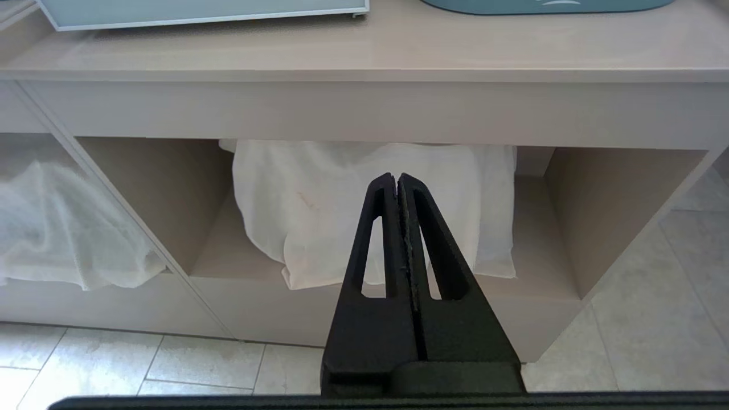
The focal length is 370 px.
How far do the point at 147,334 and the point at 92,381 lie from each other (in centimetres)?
17.7

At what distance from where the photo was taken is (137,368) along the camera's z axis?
107.0 centimetres

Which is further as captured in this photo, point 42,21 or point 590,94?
point 42,21

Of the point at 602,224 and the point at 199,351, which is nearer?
the point at 602,224

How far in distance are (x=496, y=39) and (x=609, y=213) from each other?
0.41 metres

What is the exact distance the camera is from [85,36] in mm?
450

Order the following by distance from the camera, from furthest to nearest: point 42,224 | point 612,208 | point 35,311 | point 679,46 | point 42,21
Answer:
point 35,311
point 42,224
point 612,208
point 42,21
point 679,46

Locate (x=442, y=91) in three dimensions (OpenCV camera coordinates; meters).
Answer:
(0.080, -0.120, 0.388)

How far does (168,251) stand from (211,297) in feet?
0.62

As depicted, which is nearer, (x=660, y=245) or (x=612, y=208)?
(x=612, y=208)

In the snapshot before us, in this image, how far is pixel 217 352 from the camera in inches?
42.57

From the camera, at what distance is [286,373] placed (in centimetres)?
103.5

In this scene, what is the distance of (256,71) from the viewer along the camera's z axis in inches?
15.18

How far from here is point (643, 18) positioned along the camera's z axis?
1.359 feet

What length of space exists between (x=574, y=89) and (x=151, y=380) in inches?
48.67

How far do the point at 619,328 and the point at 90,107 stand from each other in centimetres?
136.3

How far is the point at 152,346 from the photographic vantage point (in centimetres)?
110.5

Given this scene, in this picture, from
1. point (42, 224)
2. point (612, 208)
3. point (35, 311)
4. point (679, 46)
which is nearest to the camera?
point (679, 46)

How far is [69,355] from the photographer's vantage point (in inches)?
43.41

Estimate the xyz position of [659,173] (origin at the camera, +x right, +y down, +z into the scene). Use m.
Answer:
(0.414, -0.045, 0.518)

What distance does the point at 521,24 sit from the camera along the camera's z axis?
16.52 inches

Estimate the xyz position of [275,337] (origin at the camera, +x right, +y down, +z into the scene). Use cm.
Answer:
(-25.5, 37.1, 103.1)

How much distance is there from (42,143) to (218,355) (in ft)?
2.27
